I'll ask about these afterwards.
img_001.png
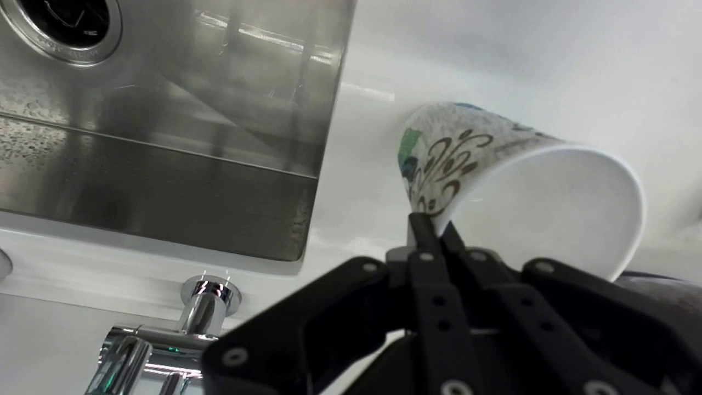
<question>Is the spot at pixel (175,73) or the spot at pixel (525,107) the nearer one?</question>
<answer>The spot at pixel (525,107)</answer>
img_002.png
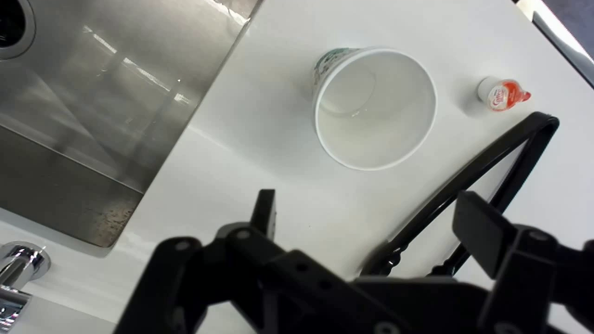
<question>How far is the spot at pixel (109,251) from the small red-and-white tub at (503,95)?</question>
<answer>48.0 centimeters</answer>
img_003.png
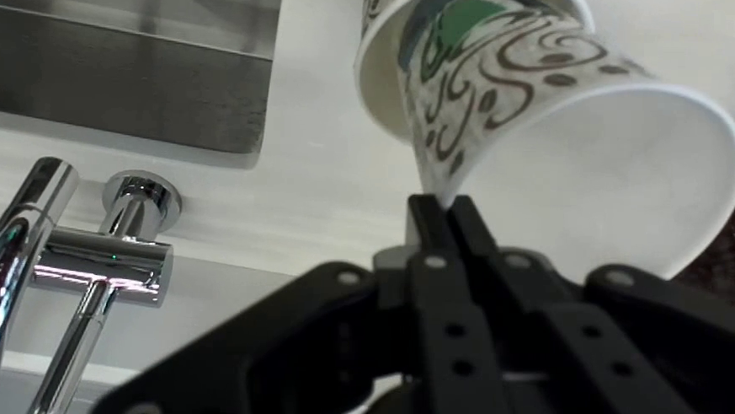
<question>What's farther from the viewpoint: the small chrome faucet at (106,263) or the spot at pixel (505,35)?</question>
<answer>The small chrome faucet at (106,263)</answer>
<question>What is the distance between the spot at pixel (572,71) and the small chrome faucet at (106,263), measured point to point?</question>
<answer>30.2 centimeters</answer>
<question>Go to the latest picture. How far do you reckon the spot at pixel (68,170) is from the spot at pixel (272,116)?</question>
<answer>16.6 centimeters</answer>
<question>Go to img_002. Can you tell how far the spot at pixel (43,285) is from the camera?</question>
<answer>42.1 centimeters</answer>
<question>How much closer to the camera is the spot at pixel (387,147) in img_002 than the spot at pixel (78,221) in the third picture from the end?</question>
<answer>8.1 centimeters</answer>
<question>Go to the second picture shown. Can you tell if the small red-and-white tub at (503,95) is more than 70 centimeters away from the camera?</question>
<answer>No</answer>
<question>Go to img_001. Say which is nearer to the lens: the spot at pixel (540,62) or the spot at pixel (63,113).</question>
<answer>The spot at pixel (540,62)</answer>
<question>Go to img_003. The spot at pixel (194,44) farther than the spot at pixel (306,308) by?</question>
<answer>42.4 centimeters</answer>
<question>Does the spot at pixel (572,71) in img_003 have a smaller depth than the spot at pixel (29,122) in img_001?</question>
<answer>Yes</answer>
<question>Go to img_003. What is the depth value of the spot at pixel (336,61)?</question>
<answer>35.8 centimeters</answer>
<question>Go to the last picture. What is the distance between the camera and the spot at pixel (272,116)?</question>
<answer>38.3 centimeters</answer>
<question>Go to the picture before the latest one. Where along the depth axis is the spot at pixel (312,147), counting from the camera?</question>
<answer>38.1 centimeters</answer>
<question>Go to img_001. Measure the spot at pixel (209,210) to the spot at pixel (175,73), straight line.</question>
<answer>15.5 centimeters</answer>
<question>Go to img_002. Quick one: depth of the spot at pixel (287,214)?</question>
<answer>41.5 centimeters</answer>
